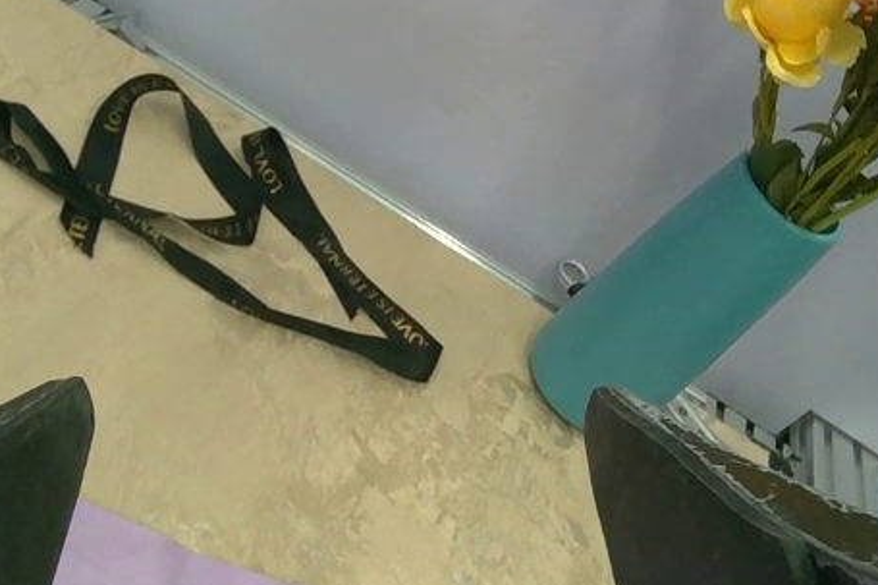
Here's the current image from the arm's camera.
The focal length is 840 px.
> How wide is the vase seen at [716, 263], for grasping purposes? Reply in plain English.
Probably around 0.086 m.
